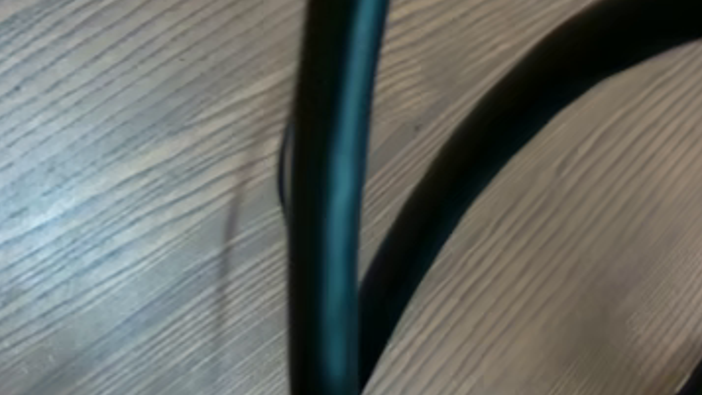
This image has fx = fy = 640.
### Estimate the distance that separates the spot at <93, 248> and the spot at <95, 166>. Give it in centimeters.
4.5

### Estimate the camera's range to the spot at <136, 342>. Give it in centimeters.
33.3

### From where this photo was taken, how far away is the spot at <93, 248>? Give it in centimeters.
33.3

### What distance is there between the spot at <18, 305> and the spot at <105, 32>? Give it in centimeters.
15.8

### Out of the spot at <18, 305> and the spot at <661, 171>, which is closer in?
spot at <18, 305>

### How far from the spot at <136, 342> is the spot at <598, 285>? Give it in centimeters.
33.9

